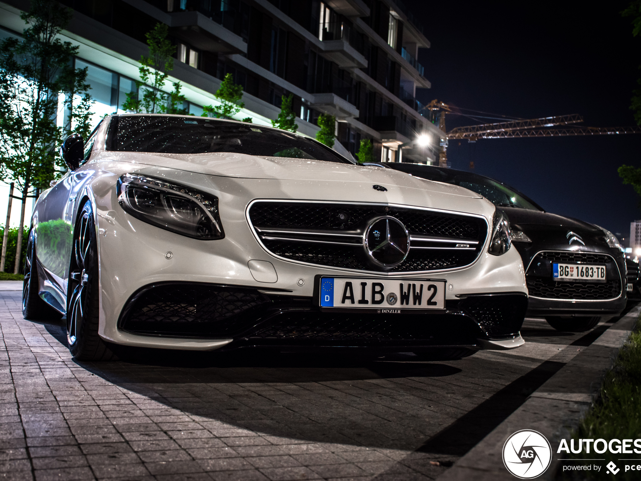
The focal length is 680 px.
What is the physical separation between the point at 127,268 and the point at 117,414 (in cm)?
68

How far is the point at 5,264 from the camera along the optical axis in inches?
613

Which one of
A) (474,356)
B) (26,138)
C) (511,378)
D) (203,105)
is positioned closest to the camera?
(511,378)

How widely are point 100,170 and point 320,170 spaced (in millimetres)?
1181

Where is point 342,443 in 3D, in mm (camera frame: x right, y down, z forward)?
(78, 715, 2390)

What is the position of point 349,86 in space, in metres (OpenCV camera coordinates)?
(1.70, -9.12, 40.15)

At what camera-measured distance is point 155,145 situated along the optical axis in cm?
425

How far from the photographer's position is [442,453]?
2332 millimetres

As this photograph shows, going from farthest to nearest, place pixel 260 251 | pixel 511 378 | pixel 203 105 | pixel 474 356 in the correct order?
pixel 203 105 → pixel 474 356 → pixel 511 378 → pixel 260 251

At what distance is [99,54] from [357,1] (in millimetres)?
23044

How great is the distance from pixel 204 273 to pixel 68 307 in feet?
3.96

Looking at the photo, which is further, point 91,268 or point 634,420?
point 91,268

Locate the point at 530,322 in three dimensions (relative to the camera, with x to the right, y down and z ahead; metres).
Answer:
(2.69, 1.05, 8.66)

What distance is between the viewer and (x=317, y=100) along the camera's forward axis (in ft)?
122

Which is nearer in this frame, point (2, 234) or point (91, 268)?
point (91, 268)

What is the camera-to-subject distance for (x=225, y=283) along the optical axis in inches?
120

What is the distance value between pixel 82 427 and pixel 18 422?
0.24 meters

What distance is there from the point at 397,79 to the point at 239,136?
161 feet

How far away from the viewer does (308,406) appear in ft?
9.68

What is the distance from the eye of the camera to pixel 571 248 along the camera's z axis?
234 inches

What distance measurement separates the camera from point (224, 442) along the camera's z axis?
7.71ft

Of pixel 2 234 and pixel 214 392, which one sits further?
pixel 2 234

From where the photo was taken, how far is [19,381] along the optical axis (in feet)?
10.5
